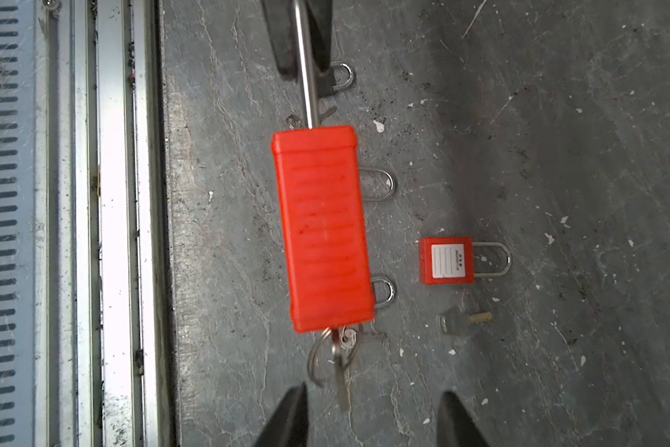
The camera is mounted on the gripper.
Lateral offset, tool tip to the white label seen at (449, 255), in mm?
Right: 71 millimetres.
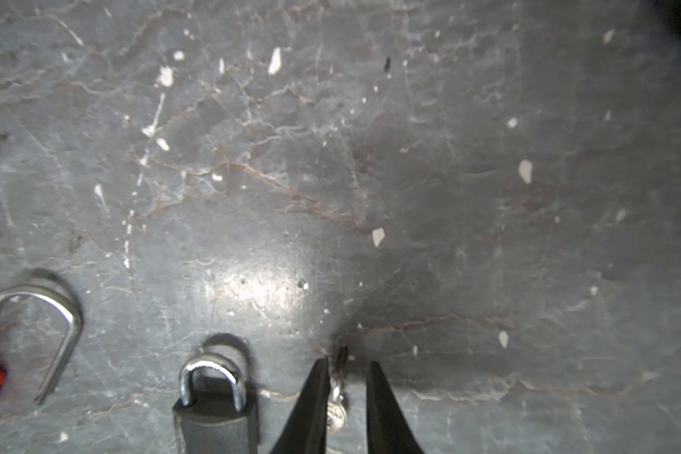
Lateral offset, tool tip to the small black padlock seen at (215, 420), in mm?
Left: 50 millimetres.
